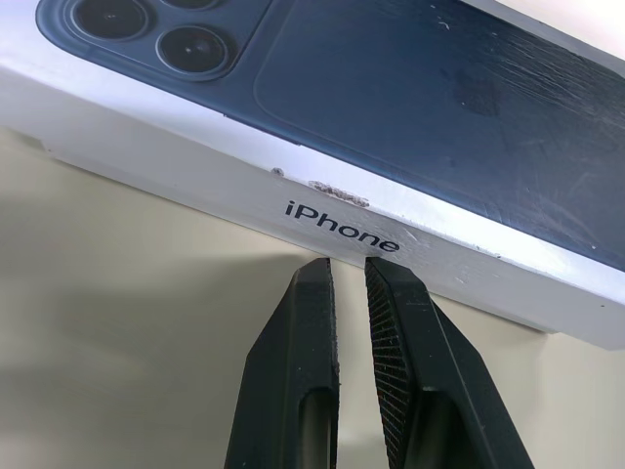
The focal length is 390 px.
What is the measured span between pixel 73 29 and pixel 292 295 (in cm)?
7.2

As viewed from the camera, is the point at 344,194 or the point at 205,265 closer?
the point at 344,194

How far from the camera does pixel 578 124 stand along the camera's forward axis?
0.113 meters

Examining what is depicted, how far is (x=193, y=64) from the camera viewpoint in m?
0.084

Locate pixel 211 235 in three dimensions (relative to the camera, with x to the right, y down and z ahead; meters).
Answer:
(-0.029, 0.000, 0.109)

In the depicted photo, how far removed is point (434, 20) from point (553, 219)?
0.223ft

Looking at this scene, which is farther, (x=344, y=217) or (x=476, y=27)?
(x=476, y=27)

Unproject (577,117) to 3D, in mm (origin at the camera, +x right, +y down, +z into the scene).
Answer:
(80, -36, 115)

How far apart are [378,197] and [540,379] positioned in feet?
0.286

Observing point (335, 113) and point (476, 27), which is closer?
point (335, 113)

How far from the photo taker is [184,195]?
0.099 metres

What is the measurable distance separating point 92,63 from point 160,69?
13 millimetres

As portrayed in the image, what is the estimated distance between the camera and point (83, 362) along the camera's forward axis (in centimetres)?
8.8

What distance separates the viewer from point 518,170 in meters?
0.099

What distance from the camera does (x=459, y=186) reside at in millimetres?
92

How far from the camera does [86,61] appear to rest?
0.077m

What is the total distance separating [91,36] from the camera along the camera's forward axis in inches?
3.17

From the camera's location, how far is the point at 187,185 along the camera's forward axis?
0.303 feet

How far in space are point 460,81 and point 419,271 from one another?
0.179ft

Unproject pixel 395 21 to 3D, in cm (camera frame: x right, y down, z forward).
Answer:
(2.3, -6.1, 10.8)
